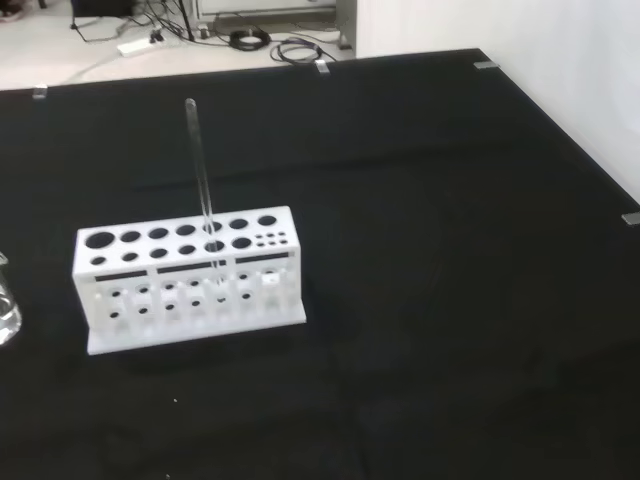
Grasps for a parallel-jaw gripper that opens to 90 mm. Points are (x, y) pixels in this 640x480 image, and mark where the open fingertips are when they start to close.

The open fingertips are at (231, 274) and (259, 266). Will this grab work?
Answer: No

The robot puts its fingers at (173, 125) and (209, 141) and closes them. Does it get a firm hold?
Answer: Yes

